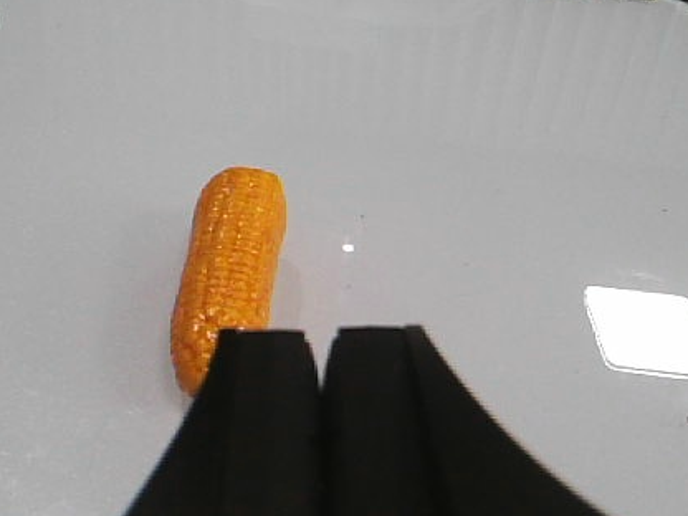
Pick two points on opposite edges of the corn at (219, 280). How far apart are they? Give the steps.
Actual size: about 3.8 cm
Edges: (183, 273), (272, 291)
Size in the image = sqrt((272 - 183)^2 + (291 - 273)^2) = 91 px
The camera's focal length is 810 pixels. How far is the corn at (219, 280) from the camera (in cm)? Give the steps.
Depth = focal length * actual size / size in the image = 810 * 3.8 / 91 = 33.8 cm
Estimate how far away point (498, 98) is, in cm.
60.8
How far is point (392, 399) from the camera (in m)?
0.098
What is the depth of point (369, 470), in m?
0.086
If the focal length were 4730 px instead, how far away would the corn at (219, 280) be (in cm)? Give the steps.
Depth = focal length * actual size / size in the image = 4730 * 3.8 / 91 = 197.5 cm
